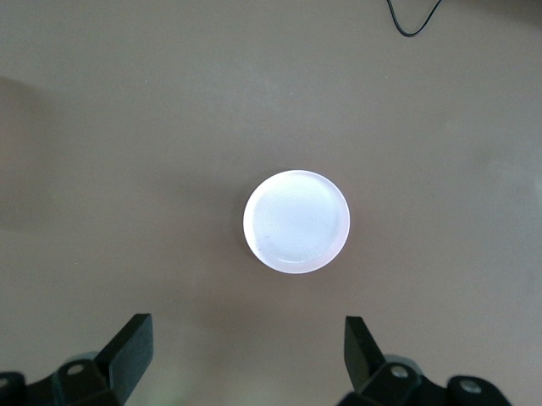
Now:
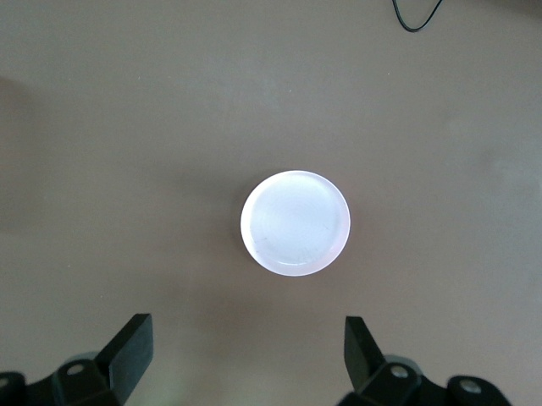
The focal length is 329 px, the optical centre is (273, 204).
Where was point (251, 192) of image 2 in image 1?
[254, 191]
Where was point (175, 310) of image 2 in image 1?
[179, 307]
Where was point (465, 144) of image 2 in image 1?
[461, 144]
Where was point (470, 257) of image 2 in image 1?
[468, 255]
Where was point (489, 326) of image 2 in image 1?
[488, 324]
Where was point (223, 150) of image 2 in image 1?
[227, 150]
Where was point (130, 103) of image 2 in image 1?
[138, 105]
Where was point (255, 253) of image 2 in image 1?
[257, 250]
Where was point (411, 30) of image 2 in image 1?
[407, 34]
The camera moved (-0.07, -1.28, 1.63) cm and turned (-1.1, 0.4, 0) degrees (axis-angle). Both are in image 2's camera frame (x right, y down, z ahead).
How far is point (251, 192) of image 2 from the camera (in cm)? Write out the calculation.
In image 1: (254, 191)
Lens distortion: small
With the camera's turn undone = (254, 191) rotated by (1.1, -0.4, 0) degrees = (252, 185)
Parallax in y = 185 - 192 = -7 px, too small to triangulate
Depth ≈ 56.2 cm
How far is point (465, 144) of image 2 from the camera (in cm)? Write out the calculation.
In image 1: (461, 144)
Lens distortion: small
With the camera's turn undone = (461, 144) rotated by (1.1, -0.4, 0) degrees = (459, 138)
Parallax in x = 459 - 465 = -6 px, too small to triangulate
Depth ≈ 55.2 cm
